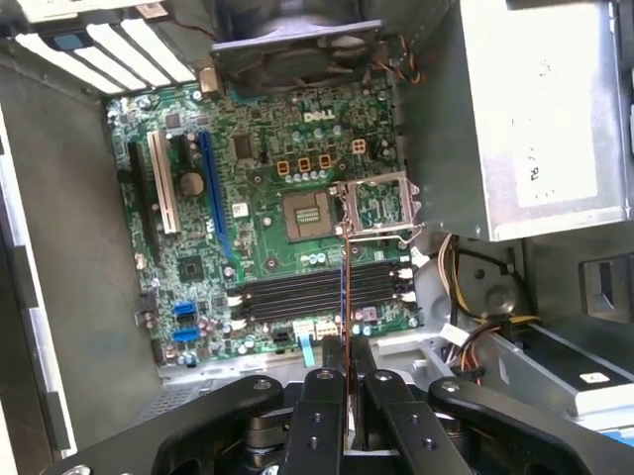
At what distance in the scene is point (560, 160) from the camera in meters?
0.206

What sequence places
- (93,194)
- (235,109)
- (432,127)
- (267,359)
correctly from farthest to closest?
(267,359) > (235,109) > (93,194) > (432,127)

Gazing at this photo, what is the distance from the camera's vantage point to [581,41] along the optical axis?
0.201 metres

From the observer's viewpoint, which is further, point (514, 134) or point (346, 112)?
point (346, 112)

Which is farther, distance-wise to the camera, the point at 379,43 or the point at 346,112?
the point at 346,112

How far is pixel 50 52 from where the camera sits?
0.246m

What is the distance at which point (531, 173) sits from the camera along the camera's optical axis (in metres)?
0.206

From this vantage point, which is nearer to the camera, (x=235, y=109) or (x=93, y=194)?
(x=93, y=194)

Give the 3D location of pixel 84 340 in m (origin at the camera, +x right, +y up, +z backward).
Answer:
(-0.160, -0.068, -0.266)

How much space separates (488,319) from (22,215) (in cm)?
33.0

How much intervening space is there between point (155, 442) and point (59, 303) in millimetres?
210

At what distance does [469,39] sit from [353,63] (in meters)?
0.078

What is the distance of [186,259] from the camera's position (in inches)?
13.74

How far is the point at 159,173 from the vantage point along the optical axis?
32.9 cm

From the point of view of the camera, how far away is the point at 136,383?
32.3cm

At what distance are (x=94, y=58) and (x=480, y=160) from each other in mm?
256

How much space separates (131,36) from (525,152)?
24.0cm

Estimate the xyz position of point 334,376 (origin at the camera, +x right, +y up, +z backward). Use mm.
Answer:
(5, -41, -119)

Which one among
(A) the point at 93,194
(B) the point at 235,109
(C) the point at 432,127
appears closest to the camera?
(C) the point at 432,127

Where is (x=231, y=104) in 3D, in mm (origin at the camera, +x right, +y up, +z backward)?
(-75, 120, -338)

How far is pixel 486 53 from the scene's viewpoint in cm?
20.0

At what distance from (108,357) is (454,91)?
0.300 metres

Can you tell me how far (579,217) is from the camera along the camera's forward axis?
8.26 inches
